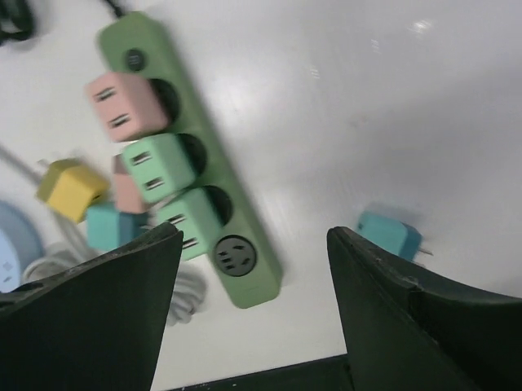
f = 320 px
Question: To slide the teal plug horizontally in the image until it touches the green power strip, which way does the teal plug move, left or right?
Answer: Left

Question: If the teal plug started tipping sideways toward the green power strip, which side of the teal plug, left or right as the camera sees it, would need a brace?
Answer: Left

